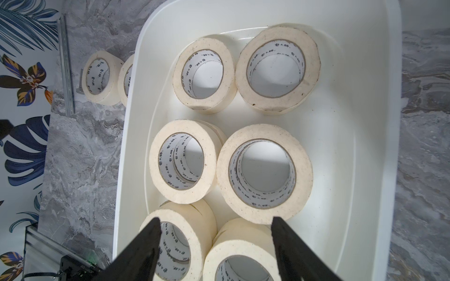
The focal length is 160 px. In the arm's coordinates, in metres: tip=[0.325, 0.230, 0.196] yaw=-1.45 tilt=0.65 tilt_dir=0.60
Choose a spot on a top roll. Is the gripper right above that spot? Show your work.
Top roll: pixel (207, 50)
Going straight down, the gripper lands at: (253, 180)
Error right in the image ≈ -0.071 m
Error up in the image ≈ 0.209 m
Image right, in the arm's axes = (cos(yaw), sin(yaw)) = (cos(-1.45), sin(-1.45)) = (0.121, -0.993)
Image up, in the arm's axes = (-sin(yaw), cos(yaw)) = (0.993, 0.121)
Move = error right × image right + error up × image up = -0.071 × (0.121, -0.993) + 0.209 × (0.993, 0.121) = (0.199, 0.096) m
New position = tip + move = (0.325, 0.230) + (0.199, 0.096) = (0.524, 0.326) m
Length of the move = √(0.199² + 0.096²) = 0.221 m
Lined up (within 0.02 m)? 0.221 ≥ 0.02, so no
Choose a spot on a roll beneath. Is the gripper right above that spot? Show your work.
Roll beneath: pixel (256, 205)
Going straight down, the gripper lands at: (253, 180)
Error right in the image ≈ 0.012 m
Error up in the image ≈ -0.019 m
Image right, in the arm's axes = (cos(yaw), sin(yaw)) = (cos(-1.45), sin(-1.45)) = (0.121, -0.993)
Image up, in the arm's axes = (-sin(yaw), cos(yaw)) = (0.993, 0.121)
Move = error right × image right + error up × image up = 0.012 × (0.121, -0.993) + (-0.019) × (0.993, 0.121) = (-0.017, -0.014) m
New position = tip + move = (0.325, 0.230) + (-0.017, -0.014) = (0.308, 0.216) m
Length of the move = √((-0.017)² + (-0.014)²) = 0.022 m
Lined up (within 0.02 m)? 0.022 ≥ 0.02, so no
